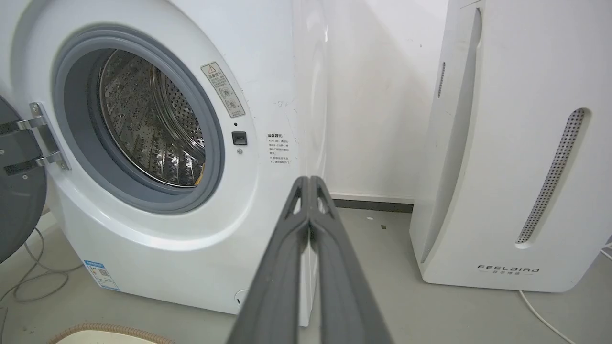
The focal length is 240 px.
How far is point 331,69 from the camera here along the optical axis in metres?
0.764

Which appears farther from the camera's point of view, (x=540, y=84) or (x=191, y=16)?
(x=540, y=84)

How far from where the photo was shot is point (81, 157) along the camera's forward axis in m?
0.458

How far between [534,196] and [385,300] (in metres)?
0.421

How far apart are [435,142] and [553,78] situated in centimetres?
24.3

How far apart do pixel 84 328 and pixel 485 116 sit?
0.856 m

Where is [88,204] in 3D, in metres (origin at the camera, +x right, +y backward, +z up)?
(-0.480, -0.509, -0.077)

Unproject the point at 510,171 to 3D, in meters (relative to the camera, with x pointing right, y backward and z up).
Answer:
(0.402, -0.445, -0.002)

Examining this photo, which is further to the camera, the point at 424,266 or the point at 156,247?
the point at 424,266

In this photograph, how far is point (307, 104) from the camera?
1.218 feet

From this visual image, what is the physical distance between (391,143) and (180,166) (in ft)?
2.291

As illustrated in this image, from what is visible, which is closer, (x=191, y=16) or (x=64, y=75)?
(x=191, y=16)

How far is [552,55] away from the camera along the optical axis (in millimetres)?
353

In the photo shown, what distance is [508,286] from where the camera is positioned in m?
0.600

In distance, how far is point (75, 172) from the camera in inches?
18.97

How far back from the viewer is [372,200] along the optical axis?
0.958m

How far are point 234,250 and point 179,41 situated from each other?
0.367 metres

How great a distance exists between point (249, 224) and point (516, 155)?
51.3 cm

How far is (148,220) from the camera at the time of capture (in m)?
0.505

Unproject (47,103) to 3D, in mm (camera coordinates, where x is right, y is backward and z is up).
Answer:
(-479, -417, 124)

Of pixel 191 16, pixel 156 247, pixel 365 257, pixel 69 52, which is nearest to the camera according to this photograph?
pixel 191 16

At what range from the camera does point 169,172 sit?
625mm

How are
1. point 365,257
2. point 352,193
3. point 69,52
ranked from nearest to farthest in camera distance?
1. point 69,52
2. point 365,257
3. point 352,193
